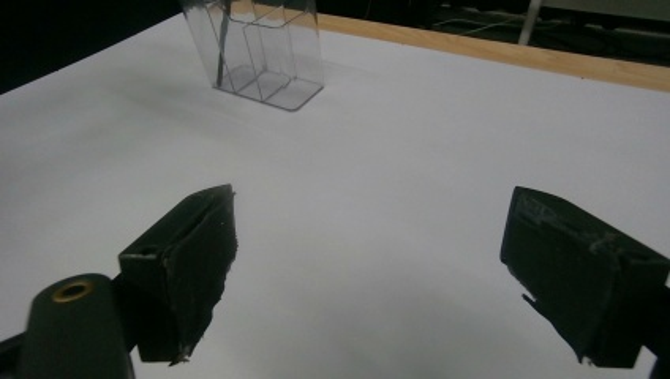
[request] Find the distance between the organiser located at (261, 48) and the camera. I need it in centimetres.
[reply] 31.1 cm
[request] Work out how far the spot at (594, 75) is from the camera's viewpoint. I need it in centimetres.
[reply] 38.4 cm
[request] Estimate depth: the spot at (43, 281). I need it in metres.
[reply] 0.237 m
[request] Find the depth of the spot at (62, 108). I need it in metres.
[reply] 0.395 m
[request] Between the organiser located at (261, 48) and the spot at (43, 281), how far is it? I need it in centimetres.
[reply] 24.8 cm
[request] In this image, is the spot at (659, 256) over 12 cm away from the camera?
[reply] no
